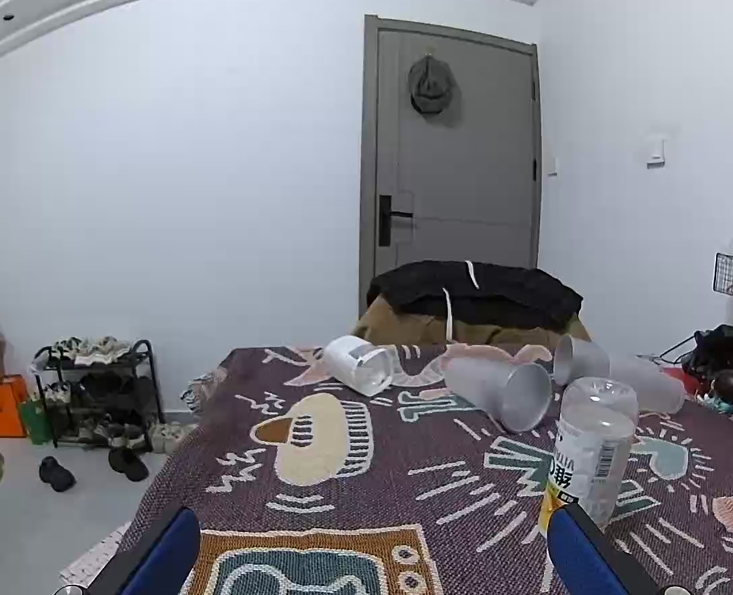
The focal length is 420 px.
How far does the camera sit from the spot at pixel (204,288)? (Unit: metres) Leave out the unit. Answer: 1.82
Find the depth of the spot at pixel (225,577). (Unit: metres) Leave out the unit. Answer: 0.23
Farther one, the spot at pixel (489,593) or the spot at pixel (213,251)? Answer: spot at pixel (213,251)
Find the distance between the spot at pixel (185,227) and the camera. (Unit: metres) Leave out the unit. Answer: 1.77
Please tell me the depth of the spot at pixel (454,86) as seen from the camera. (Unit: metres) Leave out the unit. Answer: 1.80
